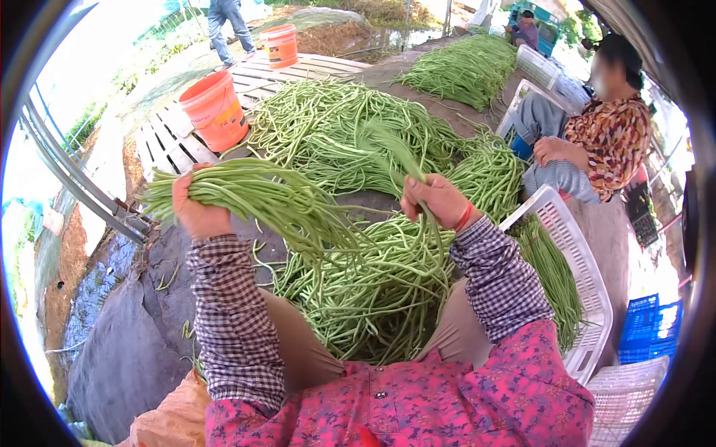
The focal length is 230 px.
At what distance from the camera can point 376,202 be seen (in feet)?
2.73

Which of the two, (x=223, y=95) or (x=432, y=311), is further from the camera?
(x=223, y=95)

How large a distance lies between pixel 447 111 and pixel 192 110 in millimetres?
1375

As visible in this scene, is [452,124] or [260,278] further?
[452,124]

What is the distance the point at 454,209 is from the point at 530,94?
36.85 inches

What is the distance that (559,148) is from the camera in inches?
17.11

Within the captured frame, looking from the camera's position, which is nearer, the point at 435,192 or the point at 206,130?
the point at 435,192

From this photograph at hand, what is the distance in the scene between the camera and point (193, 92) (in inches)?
34.64

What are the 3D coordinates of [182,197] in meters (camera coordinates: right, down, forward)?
(-0.213, -0.031, 0.231)

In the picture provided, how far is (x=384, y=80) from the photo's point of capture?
1.32m

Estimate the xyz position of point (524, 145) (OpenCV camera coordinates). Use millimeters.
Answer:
(875, -389, 868)

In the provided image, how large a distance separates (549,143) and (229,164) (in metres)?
0.79

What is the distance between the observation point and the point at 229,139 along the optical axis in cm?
104.3

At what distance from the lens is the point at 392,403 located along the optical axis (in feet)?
0.62

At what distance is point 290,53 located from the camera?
1.53 metres

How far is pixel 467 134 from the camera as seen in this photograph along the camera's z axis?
1.10 m

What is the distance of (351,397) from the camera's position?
0.22 metres

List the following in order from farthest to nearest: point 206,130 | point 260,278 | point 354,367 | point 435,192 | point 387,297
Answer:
point 206,130 → point 260,278 → point 387,297 → point 354,367 → point 435,192

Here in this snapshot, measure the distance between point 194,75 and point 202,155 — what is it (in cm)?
224.5

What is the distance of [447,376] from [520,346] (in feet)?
0.35

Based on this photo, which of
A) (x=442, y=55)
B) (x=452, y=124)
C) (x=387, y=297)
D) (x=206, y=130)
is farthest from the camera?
(x=442, y=55)

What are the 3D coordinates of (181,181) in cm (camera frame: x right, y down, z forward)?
(-21.2, -5.0, 22.6)

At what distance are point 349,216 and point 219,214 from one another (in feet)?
1.85
